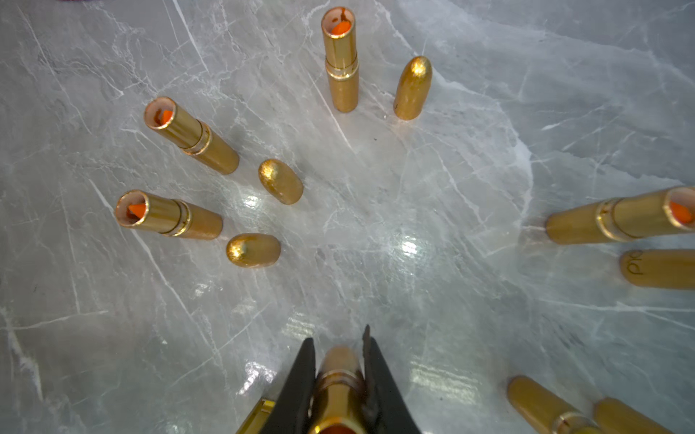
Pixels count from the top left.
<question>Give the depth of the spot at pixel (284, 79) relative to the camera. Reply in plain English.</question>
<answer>17.9 centimetres.</answer>
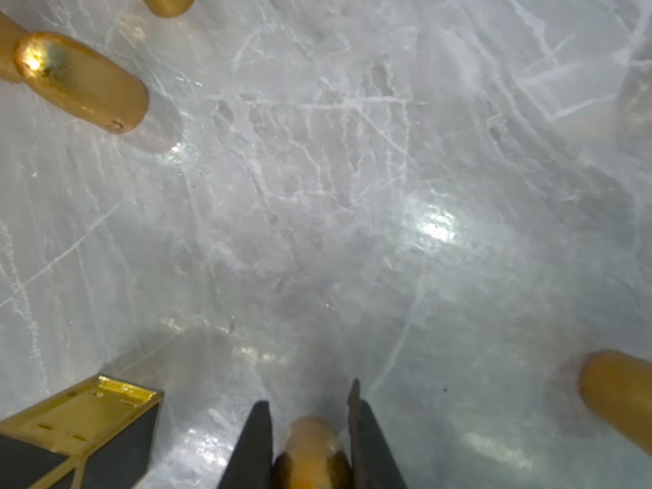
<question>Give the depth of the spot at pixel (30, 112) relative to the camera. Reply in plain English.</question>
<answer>13.2 centimetres.</answer>
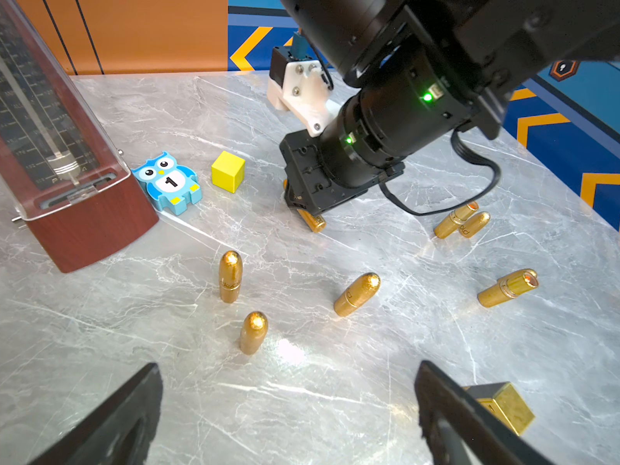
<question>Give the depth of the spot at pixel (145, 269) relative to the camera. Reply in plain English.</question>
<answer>23.9 centimetres.</answer>
